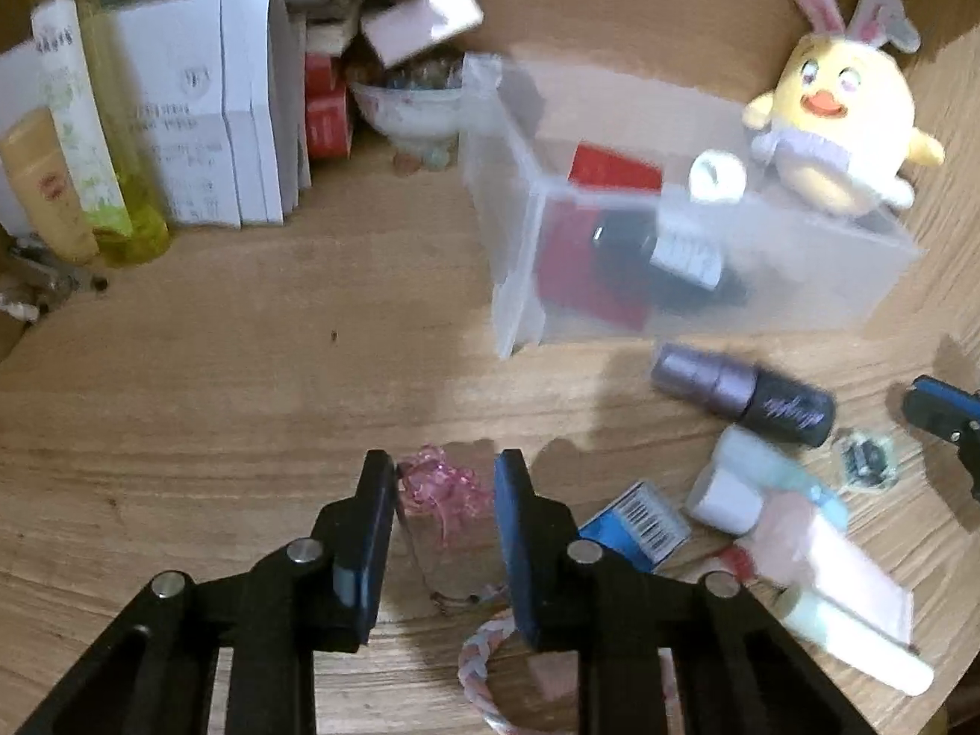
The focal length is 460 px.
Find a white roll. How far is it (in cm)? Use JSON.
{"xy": [801, 610], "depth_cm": 10.3}
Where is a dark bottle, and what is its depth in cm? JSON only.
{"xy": [772, 404], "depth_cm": 14.9}
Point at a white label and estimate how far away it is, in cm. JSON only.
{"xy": [87, 175], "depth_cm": 17.1}
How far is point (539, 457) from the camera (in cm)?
15.8
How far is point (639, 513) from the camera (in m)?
0.136
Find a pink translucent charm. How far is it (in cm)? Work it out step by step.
Pixel: (439, 488)
Endpoints: (411, 456), (465, 522)
Apparent size = sqrt((465 - 411)^2 + (522 - 456)^2) = 85 px
True size ≈ 2.8 cm
Distance = focal length * true size / apparent size = 460 * 2.8 / 85 = 15.2 cm
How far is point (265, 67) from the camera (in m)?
0.169
